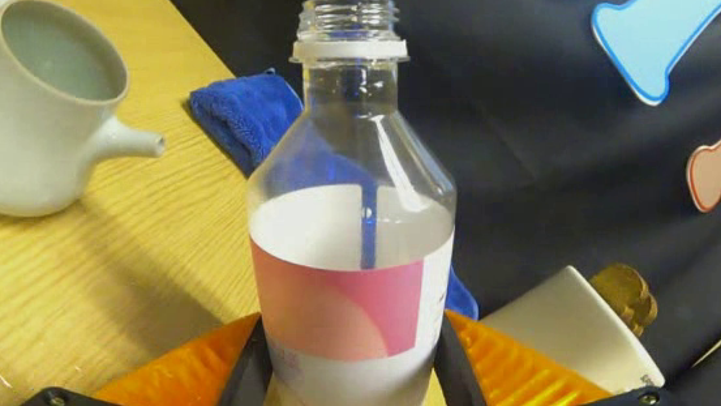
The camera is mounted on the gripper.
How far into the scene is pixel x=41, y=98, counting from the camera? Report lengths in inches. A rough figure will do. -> About 4 inches.
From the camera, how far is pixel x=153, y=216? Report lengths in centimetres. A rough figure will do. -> It's 21 centimetres away.
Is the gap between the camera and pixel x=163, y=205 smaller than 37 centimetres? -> yes
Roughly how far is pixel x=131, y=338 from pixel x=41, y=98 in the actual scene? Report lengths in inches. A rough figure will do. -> I'd say 5 inches.
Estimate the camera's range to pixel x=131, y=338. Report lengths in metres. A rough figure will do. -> Its depth is about 0.15 metres.
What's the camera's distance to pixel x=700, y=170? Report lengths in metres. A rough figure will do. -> 0.45 metres or so.
